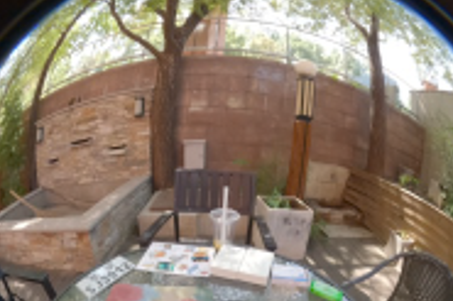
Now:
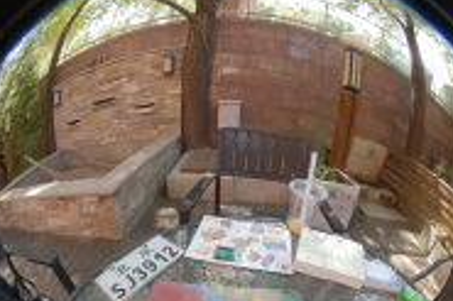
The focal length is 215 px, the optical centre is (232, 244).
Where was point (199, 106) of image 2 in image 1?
[167, 147]
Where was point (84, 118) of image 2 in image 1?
[63, 157]
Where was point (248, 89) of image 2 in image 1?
[211, 127]
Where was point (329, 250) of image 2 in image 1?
[240, 258]
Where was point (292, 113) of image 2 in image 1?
[253, 148]
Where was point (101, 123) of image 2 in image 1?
[78, 163]
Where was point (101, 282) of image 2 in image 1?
[79, 285]
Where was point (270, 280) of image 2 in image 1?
[192, 281]
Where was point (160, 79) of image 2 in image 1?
[131, 121]
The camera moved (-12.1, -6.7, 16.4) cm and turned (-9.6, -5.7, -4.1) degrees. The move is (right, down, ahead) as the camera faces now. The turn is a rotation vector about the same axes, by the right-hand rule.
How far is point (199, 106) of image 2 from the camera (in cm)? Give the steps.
Match in image 1: (167, 147)
Lens distortion: too large to triangulate
Depth by eye ~ 244.6 cm
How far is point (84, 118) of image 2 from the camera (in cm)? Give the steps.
Match in image 1: (63, 157)
Lens distortion: too large to triangulate
Depth by eye ~ 237.4 cm
